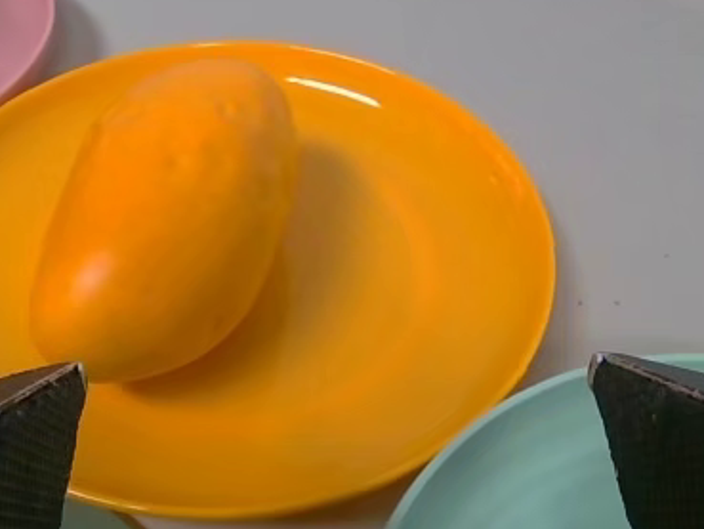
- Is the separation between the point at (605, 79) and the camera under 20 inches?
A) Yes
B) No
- A
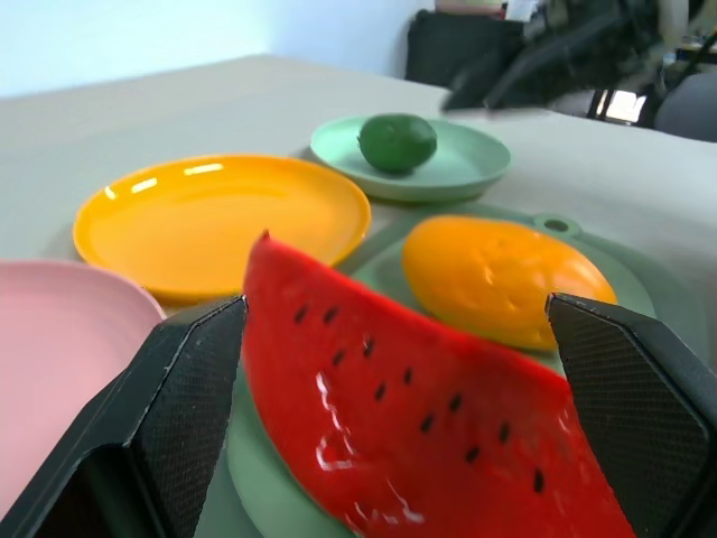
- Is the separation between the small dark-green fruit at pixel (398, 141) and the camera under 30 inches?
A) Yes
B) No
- A
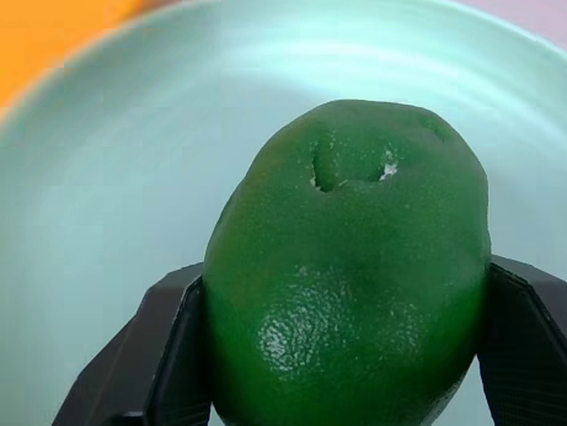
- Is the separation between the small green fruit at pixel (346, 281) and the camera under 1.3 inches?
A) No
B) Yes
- A
